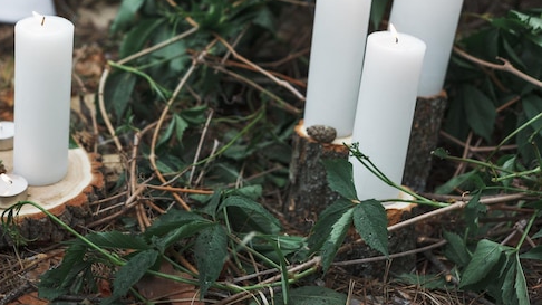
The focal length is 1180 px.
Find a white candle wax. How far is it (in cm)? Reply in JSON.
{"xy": [385, 110], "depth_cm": 108.8}
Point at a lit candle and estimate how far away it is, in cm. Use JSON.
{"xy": [432, 0], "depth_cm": 117.3}
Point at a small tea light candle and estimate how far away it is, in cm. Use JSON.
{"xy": [6, 190], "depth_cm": 109.7}
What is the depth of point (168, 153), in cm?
125.3
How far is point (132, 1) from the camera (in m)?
1.446
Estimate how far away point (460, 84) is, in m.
1.294
